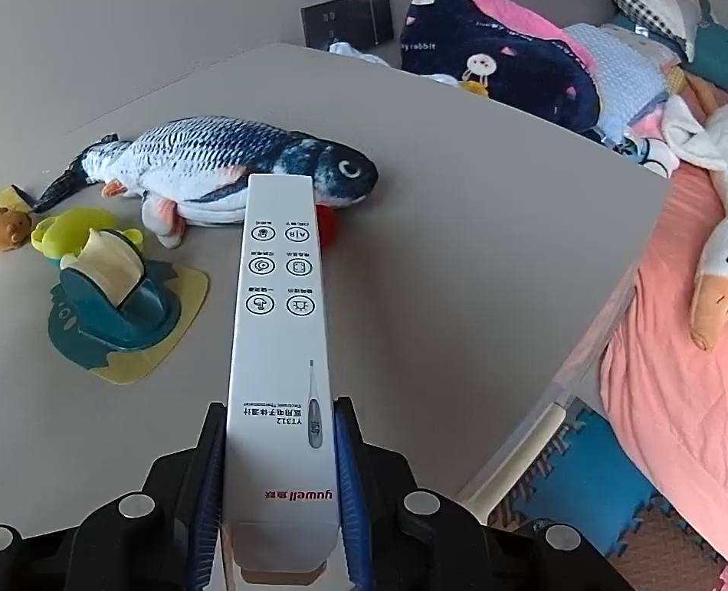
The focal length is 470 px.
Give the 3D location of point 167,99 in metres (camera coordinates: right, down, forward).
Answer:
(-0.202, -0.213, 0.440)

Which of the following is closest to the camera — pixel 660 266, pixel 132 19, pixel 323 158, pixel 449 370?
pixel 449 370

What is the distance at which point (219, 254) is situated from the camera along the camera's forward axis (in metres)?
0.26

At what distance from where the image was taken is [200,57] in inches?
19.15

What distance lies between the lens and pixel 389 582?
0.219 feet

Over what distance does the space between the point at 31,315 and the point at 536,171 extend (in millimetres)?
347

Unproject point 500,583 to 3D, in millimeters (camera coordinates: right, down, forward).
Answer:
(26, 49, 68)

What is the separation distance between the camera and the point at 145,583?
0.194 ft

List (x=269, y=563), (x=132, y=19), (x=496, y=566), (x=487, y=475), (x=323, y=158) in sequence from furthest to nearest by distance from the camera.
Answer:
(x=132, y=19) > (x=323, y=158) > (x=487, y=475) > (x=269, y=563) > (x=496, y=566)

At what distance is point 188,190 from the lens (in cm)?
25.5

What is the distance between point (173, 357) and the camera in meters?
0.21

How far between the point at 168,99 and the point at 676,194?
0.86 metres

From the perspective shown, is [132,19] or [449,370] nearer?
[449,370]

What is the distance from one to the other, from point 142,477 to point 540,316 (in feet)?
0.65

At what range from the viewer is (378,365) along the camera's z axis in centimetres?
20.9

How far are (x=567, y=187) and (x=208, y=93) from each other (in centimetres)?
35.8

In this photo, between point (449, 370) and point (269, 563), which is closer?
point (269, 563)

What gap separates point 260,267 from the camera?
143 mm

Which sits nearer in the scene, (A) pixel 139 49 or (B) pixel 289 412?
(B) pixel 289 412

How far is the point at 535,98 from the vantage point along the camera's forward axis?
0.51m

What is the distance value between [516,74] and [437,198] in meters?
0.35

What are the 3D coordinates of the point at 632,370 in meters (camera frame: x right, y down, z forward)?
(0.476, 0.127, 0.722)

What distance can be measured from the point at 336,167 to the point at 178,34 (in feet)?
1.17
